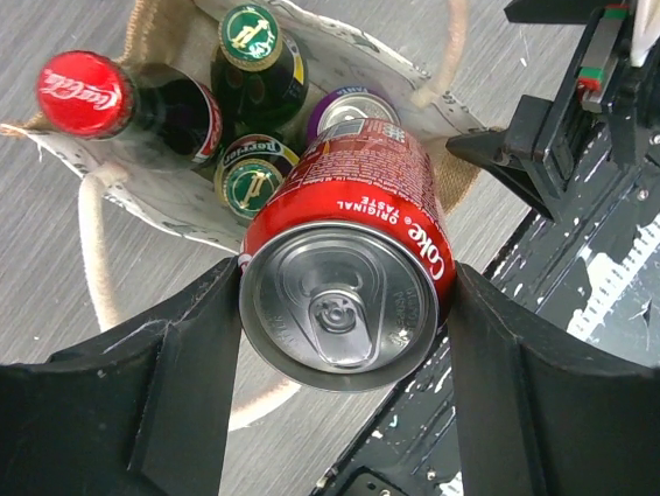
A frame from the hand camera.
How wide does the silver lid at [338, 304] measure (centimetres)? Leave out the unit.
5.3

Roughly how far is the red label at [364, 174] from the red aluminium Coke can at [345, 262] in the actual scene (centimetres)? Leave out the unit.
2.5

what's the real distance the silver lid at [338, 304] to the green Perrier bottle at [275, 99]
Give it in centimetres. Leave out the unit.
18.7

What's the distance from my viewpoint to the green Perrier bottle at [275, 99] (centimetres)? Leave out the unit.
27.4

